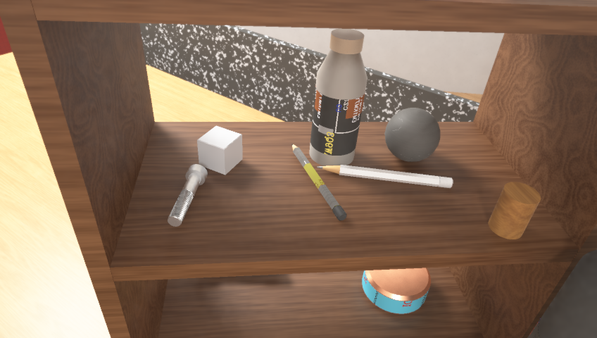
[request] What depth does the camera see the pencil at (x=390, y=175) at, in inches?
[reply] 16.9 inches
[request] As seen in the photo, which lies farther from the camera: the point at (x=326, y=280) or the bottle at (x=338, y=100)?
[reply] The point at (x=326, y=280)
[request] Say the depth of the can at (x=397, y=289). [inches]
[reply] 21.1 inches
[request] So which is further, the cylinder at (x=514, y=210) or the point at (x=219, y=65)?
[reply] The point at (x=219, y=65)
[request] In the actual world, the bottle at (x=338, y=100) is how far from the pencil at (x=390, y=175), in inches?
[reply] 3.7 inches
